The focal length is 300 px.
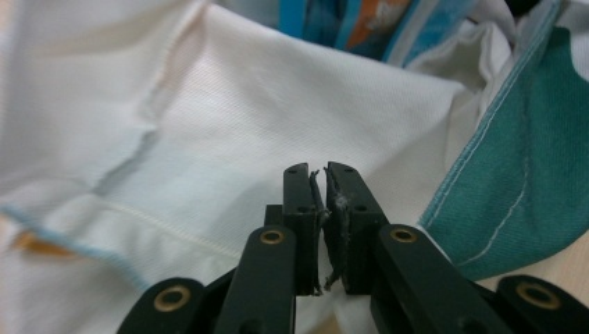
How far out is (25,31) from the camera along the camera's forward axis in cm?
20.5

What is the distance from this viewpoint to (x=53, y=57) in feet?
0.658

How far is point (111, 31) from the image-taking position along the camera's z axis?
21.3 centimetres

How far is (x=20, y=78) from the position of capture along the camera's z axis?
7.45 inches

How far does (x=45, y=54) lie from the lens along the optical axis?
0.656 feet

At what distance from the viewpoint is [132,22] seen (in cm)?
21.4
